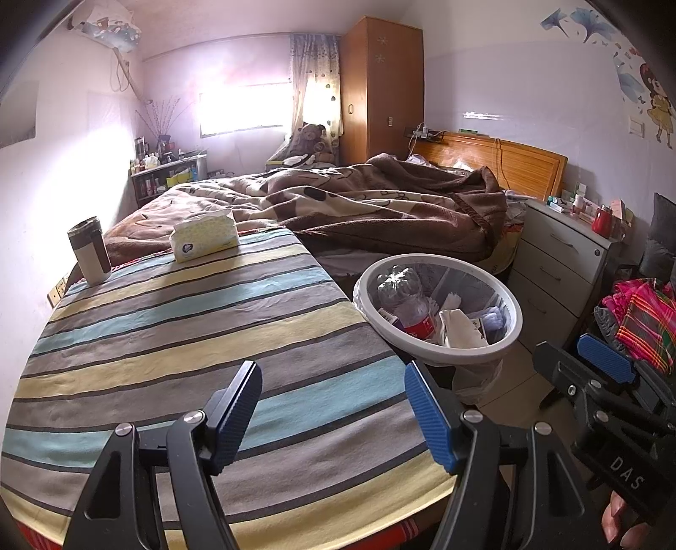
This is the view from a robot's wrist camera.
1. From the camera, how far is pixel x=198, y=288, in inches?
14.2
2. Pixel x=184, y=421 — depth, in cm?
6.5
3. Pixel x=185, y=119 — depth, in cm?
188.8
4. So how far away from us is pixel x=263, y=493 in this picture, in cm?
14.2
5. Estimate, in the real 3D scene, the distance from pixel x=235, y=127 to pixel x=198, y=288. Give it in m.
2.630
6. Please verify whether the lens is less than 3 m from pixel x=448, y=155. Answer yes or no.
Yes
